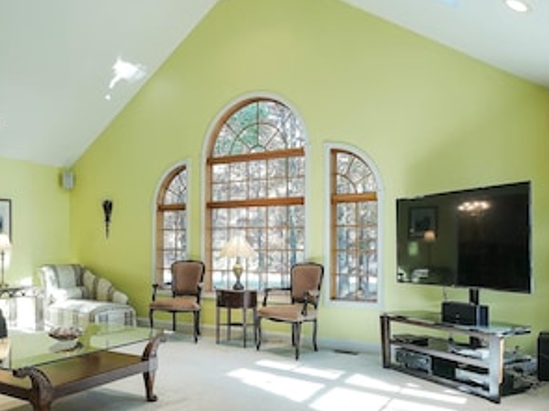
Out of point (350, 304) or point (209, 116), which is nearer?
point (350, 304)

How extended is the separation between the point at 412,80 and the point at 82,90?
415 cm

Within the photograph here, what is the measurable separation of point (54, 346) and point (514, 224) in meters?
3.62

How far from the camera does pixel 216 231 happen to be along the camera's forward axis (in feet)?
22.9

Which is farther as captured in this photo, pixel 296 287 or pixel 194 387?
pixel 296 287

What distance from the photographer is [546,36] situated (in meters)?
3.99

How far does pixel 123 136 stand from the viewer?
7.64m

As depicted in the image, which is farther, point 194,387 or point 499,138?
point 499,138

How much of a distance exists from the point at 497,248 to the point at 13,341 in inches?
154

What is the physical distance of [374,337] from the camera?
18.3 ft

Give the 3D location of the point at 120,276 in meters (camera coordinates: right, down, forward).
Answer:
(-2.29, 1.06, 7.49)

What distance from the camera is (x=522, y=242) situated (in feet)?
13.4

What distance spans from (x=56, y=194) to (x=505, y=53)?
20.7ft

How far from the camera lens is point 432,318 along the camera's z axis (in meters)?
4.62

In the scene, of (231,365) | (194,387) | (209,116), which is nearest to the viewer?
(194,387)

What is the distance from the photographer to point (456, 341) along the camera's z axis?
16.6ft

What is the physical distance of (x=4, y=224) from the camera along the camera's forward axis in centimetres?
709

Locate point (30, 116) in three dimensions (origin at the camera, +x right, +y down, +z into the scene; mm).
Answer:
(-3194, -1145, 6755)

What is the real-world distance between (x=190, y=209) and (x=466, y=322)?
3.93 m

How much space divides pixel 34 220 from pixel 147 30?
321 centimetres

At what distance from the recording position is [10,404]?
3.60 meters

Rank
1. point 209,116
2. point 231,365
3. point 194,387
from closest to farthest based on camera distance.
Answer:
point 194,387 → point 231,365 → point 209,116

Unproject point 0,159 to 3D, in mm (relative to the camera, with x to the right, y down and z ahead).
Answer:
(-3822, -631, 7127)
